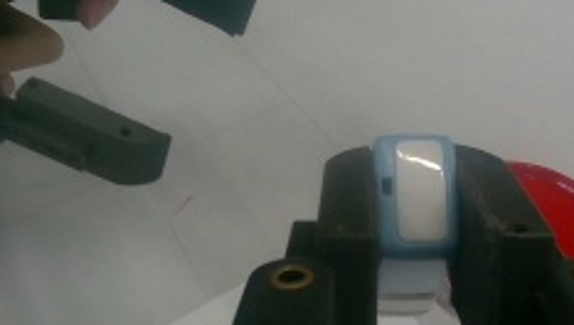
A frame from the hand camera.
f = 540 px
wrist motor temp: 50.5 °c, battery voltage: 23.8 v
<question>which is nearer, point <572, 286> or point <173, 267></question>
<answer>point <572, 286></answer>
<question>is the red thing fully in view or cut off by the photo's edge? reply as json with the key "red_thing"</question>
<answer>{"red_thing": "cut off"}</answer>
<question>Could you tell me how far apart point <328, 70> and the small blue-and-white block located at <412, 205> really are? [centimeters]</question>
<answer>about 25.2 cm</answer>
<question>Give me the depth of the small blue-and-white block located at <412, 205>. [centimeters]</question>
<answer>about 9.0 cm</answer>
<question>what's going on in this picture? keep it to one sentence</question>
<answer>black gripper jaws are holding a small blue and white object above a pale surface, with a curved red thing at the right edge and part of a hand near some dark parts at the upper left.</answer>
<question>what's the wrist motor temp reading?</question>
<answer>the wrist motor is at 50.5 °c.</answer>
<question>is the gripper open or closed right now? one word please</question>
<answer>closed</answer>
